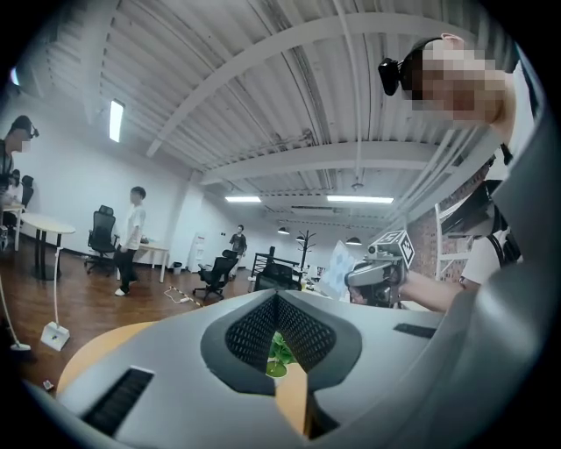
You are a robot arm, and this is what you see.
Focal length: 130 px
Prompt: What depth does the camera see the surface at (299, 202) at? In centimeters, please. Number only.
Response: 420.2

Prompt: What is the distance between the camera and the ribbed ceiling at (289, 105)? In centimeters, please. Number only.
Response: 136.5

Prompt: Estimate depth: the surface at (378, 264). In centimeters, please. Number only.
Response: 22.1

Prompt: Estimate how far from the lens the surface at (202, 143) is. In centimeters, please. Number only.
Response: 231.2

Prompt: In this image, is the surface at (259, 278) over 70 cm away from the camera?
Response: Yes

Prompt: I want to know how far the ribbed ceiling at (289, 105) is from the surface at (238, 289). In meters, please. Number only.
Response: 3.936

